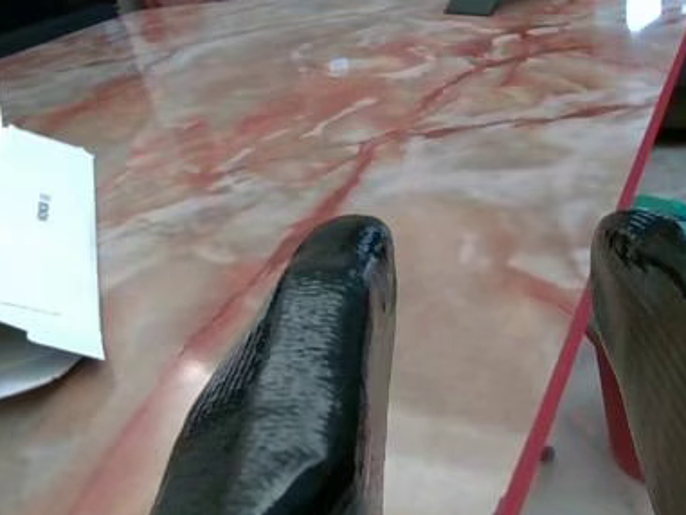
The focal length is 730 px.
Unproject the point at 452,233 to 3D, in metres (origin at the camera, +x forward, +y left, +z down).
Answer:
(0.339, -0.051, -0.011)

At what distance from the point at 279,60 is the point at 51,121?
0.208 metres

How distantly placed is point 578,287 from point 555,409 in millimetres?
66

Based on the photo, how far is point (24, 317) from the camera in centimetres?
29.9

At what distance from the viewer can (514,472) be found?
0.679ft

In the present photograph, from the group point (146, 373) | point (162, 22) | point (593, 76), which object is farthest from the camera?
point (162, 22)

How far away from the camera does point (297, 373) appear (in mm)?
62

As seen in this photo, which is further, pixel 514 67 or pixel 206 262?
pixel 514 67

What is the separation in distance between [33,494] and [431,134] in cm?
30.3

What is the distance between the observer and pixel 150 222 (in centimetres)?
42.0

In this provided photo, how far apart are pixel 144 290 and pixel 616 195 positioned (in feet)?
0.741

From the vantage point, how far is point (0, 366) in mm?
295

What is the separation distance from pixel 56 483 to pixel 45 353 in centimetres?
7.3

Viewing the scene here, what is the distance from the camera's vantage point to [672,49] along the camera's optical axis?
51.6 cm

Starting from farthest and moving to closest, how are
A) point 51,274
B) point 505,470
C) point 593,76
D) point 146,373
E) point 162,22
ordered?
point 162,22 > point 593,76 > point 51,274 > point 146,373 > point 505,470

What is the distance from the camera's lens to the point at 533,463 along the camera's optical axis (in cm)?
21.4

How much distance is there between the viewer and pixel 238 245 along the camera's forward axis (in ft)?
1.219

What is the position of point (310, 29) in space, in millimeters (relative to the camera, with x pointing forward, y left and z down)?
(807, 34, -244)

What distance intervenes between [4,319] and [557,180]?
10.05 inches

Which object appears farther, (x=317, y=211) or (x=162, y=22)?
(x=162, y=22)

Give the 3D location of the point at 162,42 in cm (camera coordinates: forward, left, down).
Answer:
(90.7, 21.3, -25.5)

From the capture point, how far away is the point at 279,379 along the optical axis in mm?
62

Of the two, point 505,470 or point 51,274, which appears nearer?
point 505,470
